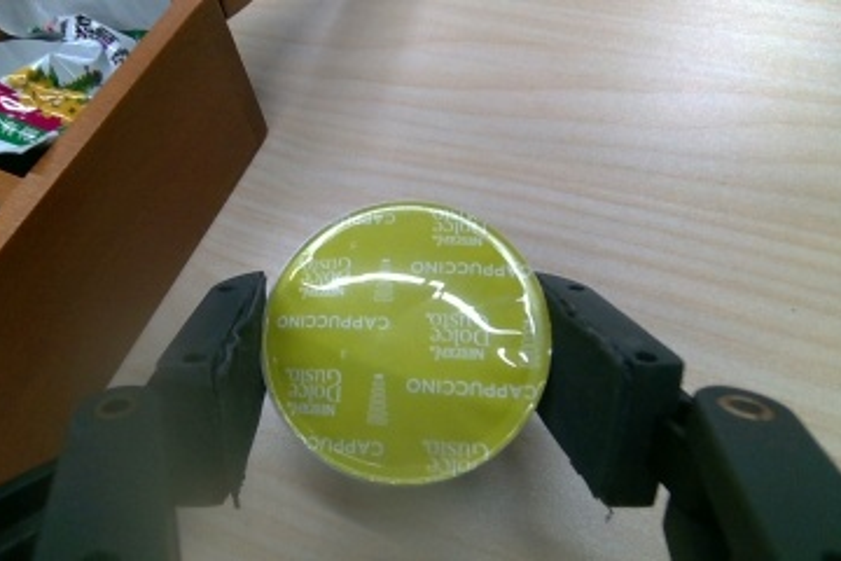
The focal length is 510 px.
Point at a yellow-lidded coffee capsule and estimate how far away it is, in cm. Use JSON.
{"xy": [407, 321], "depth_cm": 7.9}
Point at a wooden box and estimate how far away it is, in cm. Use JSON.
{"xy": [15, 340], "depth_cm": 10.6}
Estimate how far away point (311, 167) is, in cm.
16.1
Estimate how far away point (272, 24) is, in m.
0.193
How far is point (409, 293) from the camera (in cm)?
8.0
